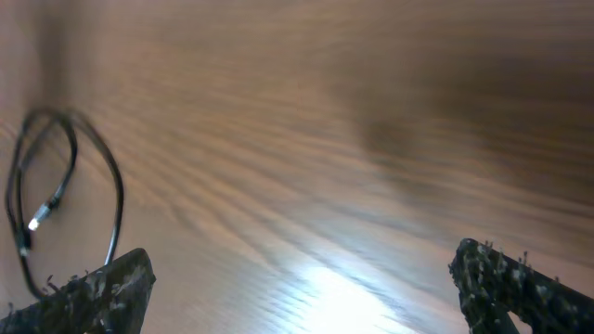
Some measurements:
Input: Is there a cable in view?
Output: Yes, there is a thin cable on the left side.
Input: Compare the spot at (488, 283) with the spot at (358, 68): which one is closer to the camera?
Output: The spot at (488, 283) sits closer.
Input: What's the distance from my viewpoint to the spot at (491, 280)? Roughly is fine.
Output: Its depth is about 3 inches.
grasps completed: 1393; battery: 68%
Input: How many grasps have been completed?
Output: 1393 grasps
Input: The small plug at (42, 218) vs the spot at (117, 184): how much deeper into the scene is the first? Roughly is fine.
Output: My estimate is 2 inches.
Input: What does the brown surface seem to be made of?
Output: Wood, or something that looks like wood.
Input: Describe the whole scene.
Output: A blurry brown surface with a wood-grain look fills most of the view, with a bright patch of reflected light near the bottom. A thin black cable with a metal-tipped connector lies looped at the left. Two dark, rough-textured gripper fingertips show at the bottom corners.
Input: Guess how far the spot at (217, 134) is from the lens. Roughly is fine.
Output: Roughly 9 inches.
